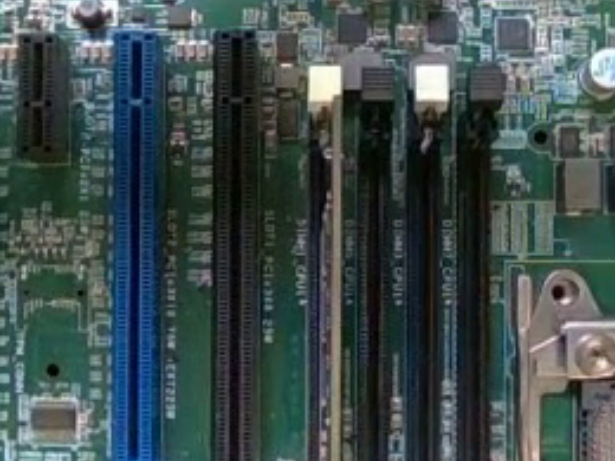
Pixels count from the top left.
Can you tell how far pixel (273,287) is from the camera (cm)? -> Around 19.4 cm
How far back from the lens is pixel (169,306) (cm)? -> Around 19.5 cm
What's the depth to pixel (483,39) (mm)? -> Around 200 mm
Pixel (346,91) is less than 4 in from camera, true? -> No
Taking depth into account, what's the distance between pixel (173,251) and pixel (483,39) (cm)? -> Around 7.8 cm
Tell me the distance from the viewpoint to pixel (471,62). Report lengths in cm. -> Around 19.9 cm
